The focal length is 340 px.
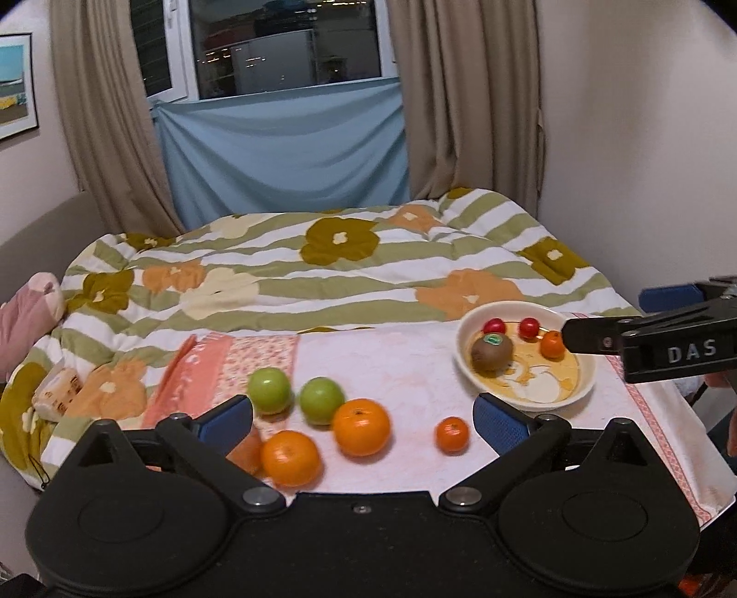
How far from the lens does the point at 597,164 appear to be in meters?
0.953

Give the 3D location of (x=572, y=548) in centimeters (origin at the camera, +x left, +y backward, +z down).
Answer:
(-3.5, -4.0, 3.9)

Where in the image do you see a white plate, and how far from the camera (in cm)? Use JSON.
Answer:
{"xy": [585, 391], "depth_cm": 32.8}

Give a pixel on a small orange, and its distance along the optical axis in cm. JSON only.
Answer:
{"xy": [552, 345], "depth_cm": 40.4}

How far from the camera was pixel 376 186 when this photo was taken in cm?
155.8

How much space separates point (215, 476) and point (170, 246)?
4.856 ft

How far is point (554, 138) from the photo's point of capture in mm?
1155

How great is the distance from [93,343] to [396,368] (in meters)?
0.861

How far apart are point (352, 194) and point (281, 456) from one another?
4.783ft

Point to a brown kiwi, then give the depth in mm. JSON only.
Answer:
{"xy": [492, 352], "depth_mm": 390}

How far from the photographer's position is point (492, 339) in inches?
15.71

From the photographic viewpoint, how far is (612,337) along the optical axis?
0.135m

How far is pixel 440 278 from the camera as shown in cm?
92.2

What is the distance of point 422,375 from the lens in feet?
1.395

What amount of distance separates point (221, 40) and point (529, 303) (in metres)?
1.651

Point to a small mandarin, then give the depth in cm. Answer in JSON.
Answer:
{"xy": [453, 435], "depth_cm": 32.2}

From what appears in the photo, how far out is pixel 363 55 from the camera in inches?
47.93

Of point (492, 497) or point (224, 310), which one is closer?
point (492, 497)

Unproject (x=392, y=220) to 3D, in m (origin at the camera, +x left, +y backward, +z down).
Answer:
(-0.109, -1.231, -0.368)

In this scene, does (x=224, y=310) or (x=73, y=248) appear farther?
(x=73, y=248)

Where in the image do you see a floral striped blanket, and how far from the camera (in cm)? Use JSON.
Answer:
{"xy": [369, 276], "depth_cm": 95.2}
